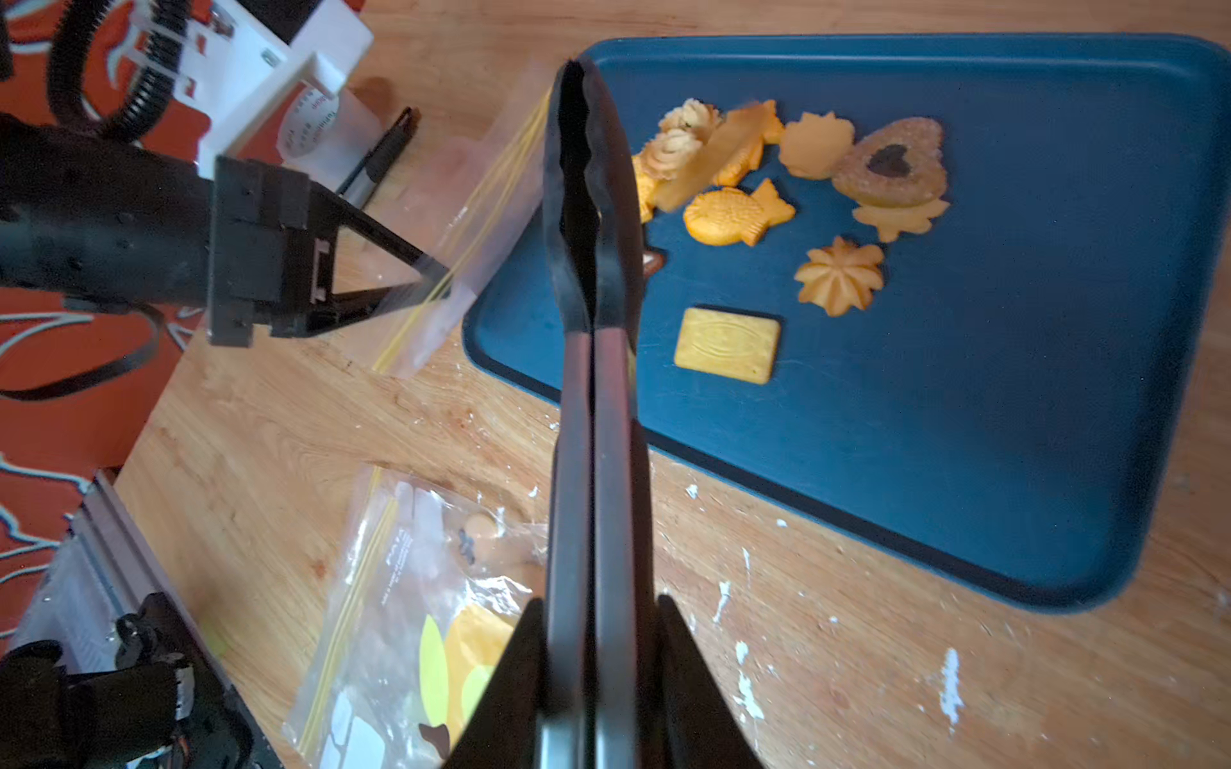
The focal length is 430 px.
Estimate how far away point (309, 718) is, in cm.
31.0
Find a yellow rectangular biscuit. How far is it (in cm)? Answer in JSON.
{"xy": [728, 345], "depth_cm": 26.1}
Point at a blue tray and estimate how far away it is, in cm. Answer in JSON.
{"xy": [959, 420], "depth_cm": 21.5}
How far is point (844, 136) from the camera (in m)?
0.25
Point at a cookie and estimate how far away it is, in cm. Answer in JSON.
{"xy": [891, 172], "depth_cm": 22.8}
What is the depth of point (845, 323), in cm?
24.4
